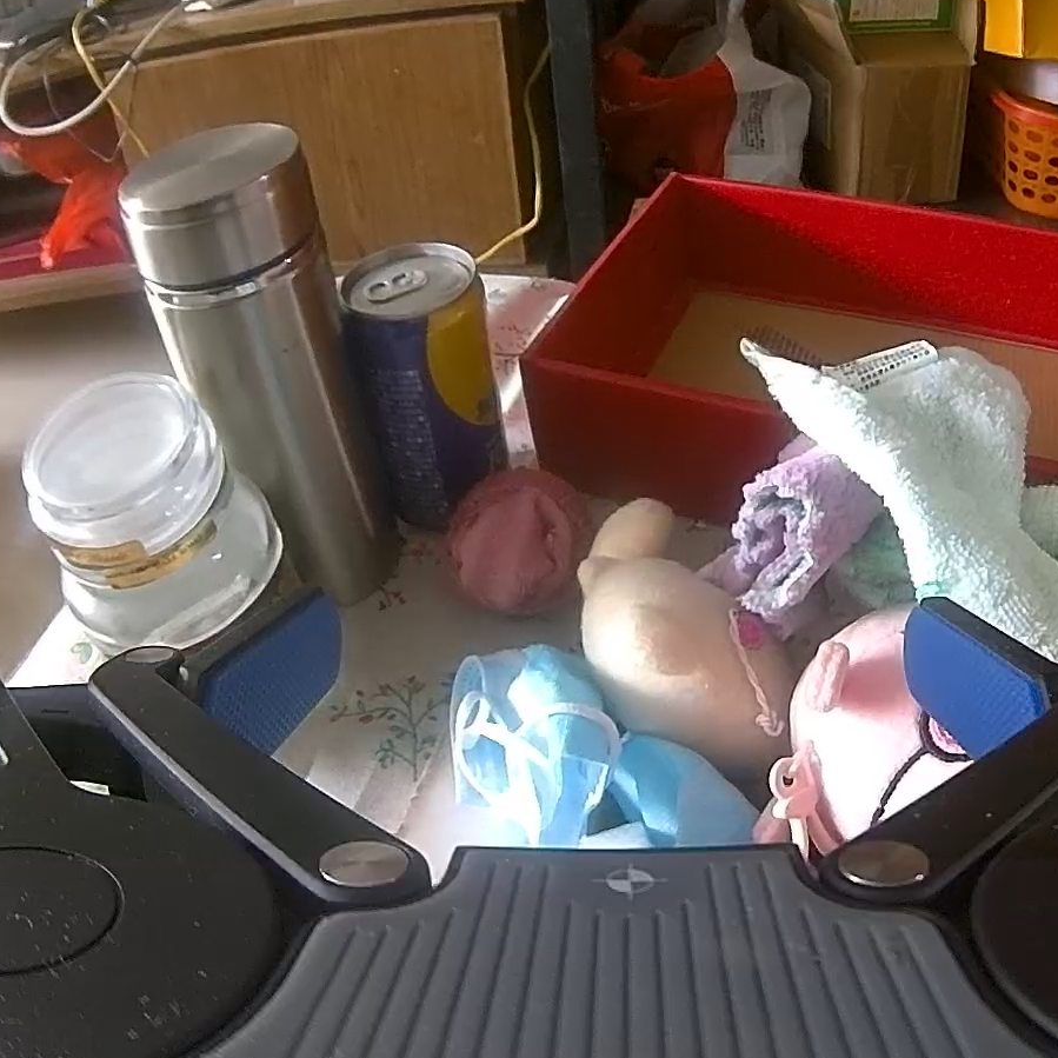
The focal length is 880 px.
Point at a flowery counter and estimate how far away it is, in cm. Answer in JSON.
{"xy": [385, 720], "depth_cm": 29.8}
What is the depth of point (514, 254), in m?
0.792
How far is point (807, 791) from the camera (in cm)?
19.3
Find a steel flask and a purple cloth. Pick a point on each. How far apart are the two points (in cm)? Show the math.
Steel flask: at (255, 350), depth ≈ 26.3 cm
Purple cloth: at (791, 532), depth ≈ 21.6 cm
Gap in the image plane ≈ 16.6 cm
Depth gap = 26.3 − 21.6 = 4.7 cm
Straight-line distance = √(gap in the image plane² + depth gap²) = √(16.6² + 4.7²) = 17.3 cm
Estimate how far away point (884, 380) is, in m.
0.242
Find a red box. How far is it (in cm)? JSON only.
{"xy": [867, 303], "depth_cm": 47.2}
